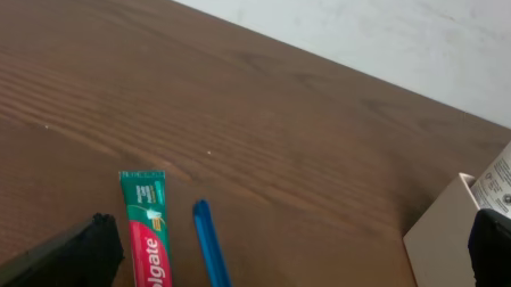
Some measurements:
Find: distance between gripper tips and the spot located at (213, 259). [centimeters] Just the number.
18.6
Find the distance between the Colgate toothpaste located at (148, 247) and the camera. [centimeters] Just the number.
23.1
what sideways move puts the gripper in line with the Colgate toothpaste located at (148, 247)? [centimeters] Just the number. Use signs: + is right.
-8.8
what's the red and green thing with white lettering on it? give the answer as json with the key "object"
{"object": "colgate toothpaste"}
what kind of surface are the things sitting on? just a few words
a brown wood-grain surface
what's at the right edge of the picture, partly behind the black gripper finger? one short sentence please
it's a white box-like container with something white and printed in it.
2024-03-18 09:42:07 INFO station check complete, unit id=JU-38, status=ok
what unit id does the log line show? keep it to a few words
unit id JU-38
